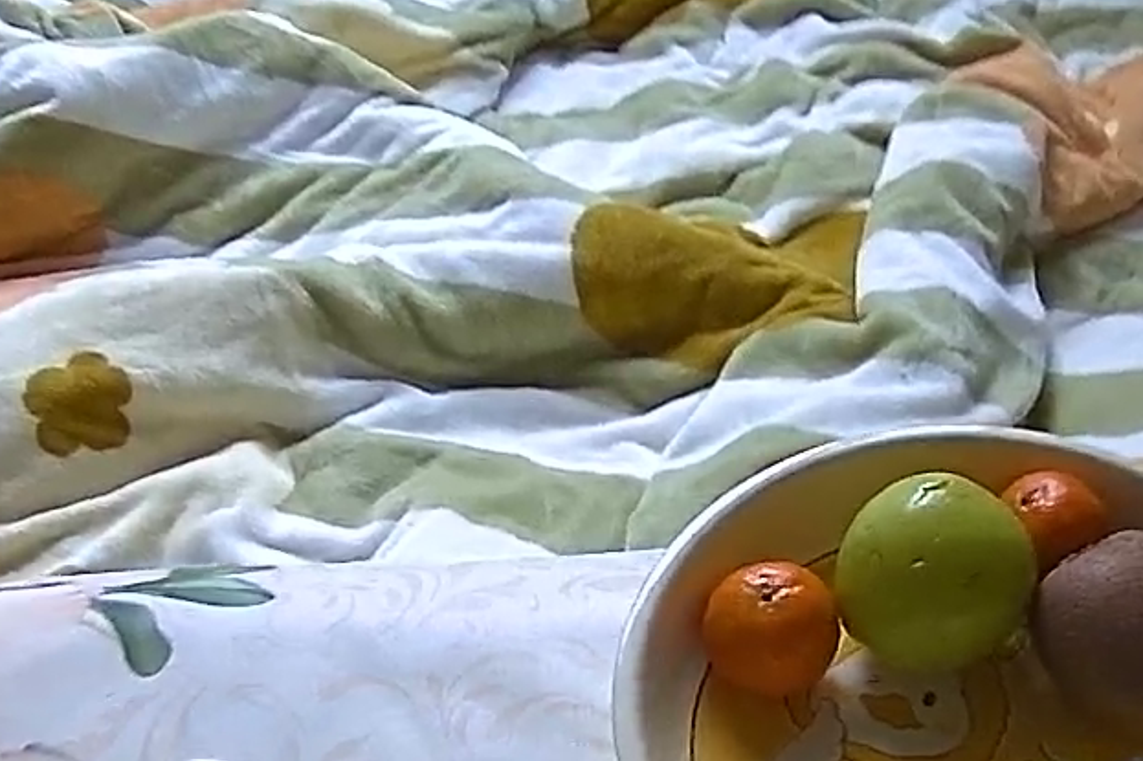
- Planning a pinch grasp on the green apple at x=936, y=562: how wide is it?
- Something like 5.2 centimetres.
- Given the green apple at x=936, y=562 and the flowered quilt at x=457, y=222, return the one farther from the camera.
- That would be the flowered quilt.
